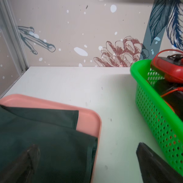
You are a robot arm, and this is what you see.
[request] How far across, left or right, is the dark green cloth seen at (x=19, y=133) from the jaws in cm? A rough figure will do. Format: JSON Use signs: + is right.
[reply] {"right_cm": -13}
[request] 30 cm forward along the gripper axis — would that still leave it short of the pink tray seen at (x=87, y=117)? Format: JSON
[reply] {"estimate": false}
[request] gripper axis vs the pink tray seen at (x=87, y=117): inside 3 cm? Format: JSON
[reply] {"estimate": false}
